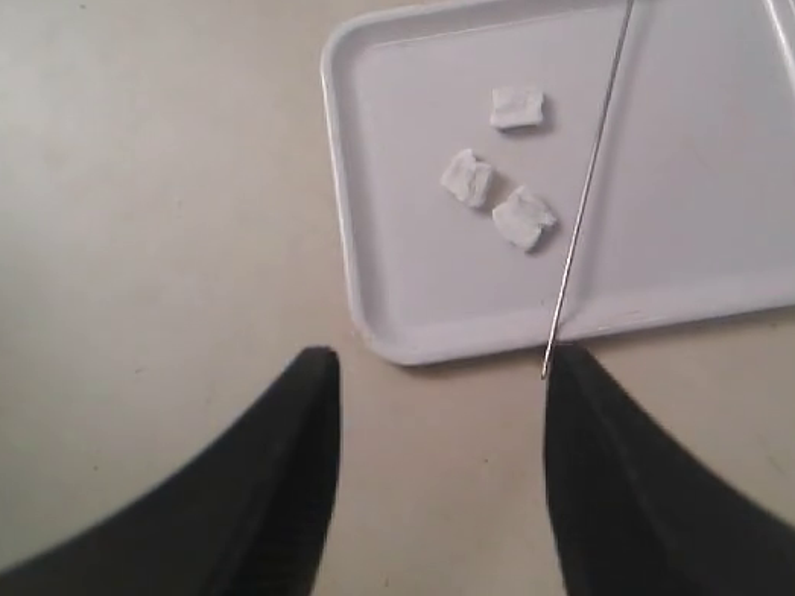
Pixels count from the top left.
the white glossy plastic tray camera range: 38.4 cm
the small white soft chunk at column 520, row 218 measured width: 2.6 cm
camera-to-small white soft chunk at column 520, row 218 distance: 38.2 cm
